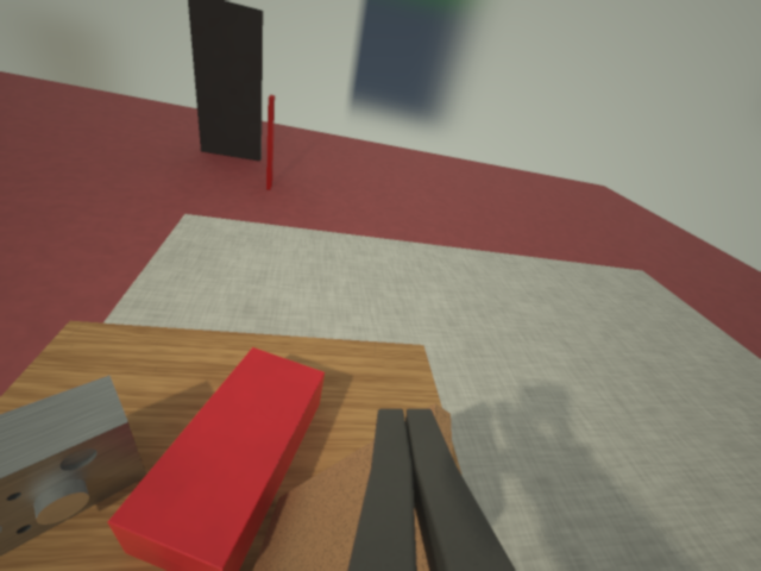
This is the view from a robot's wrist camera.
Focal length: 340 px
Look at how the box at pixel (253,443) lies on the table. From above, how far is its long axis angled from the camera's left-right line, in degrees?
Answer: 76
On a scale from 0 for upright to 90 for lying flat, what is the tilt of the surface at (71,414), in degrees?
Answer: 90
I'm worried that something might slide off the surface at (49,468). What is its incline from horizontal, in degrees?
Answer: 90
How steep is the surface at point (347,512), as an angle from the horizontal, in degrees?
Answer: 63
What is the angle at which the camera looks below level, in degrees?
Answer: 34
